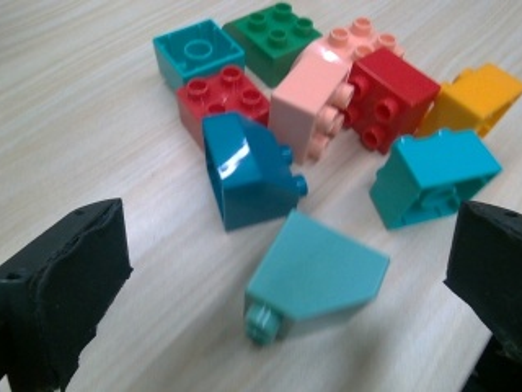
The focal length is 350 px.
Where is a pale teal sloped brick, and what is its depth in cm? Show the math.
Position in the image: (318, 278)
Endpoints: (259, 268), (345, 311)
Span in pixels = sqrt((345 - 259)^2 + (311 - 268)^2) = 96 px
Real span: about 2.6 cm
Distance from the camera = focal length * real span / span in pixels = 350 * 2.6 / 96 = 9.5 cm
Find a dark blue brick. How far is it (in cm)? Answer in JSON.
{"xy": [248, 172], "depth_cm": 11.7}
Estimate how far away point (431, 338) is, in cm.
11.8
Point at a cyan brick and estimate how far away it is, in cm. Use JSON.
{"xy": [434, 173], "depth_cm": 11.9}
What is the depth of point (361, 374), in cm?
11.2
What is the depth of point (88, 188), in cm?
14.5
